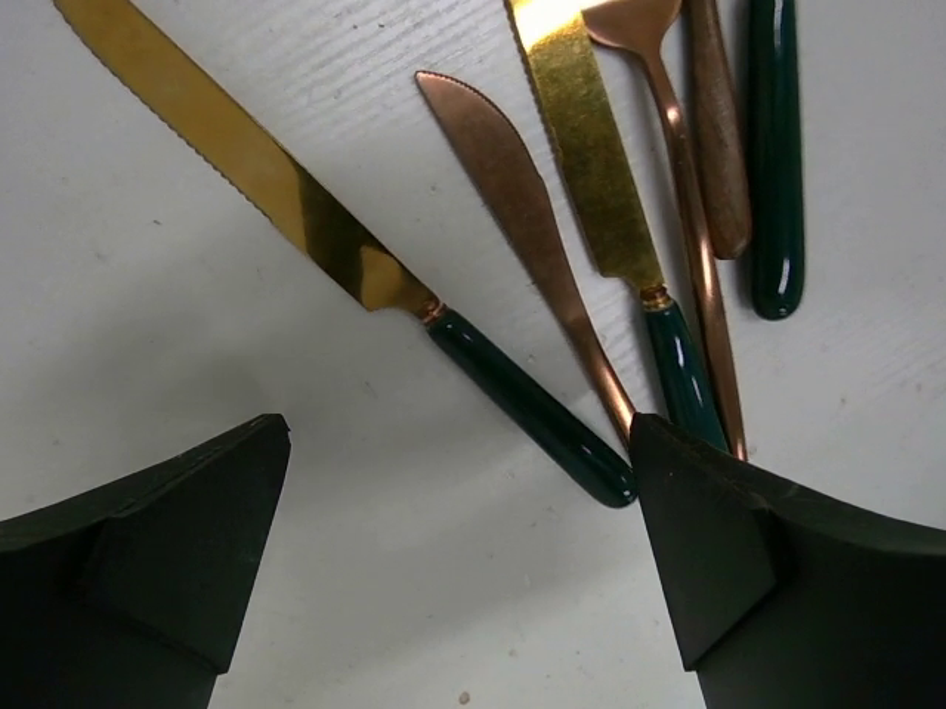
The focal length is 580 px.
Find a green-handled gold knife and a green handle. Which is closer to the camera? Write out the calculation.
Green-handled gold knife: at (120, 36), depth: about 11.7 cm
Green handle: at (773, 114), depth: about 13.7 cm
Depths: 11.7 < 13.7
Closer to the camera: green-handled gold knife
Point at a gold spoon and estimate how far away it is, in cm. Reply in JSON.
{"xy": [631, 25], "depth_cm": 13.0}
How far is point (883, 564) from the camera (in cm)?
5.7
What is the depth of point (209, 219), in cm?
13.3
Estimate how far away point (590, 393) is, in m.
0.16
